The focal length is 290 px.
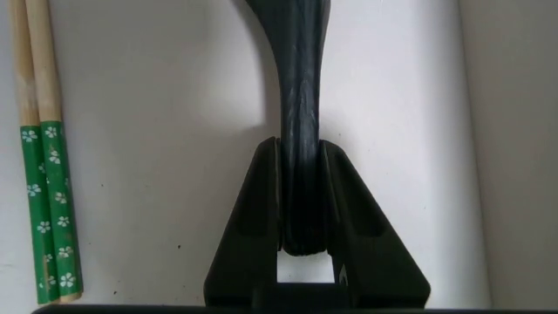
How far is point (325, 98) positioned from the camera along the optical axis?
13.6 centimetres
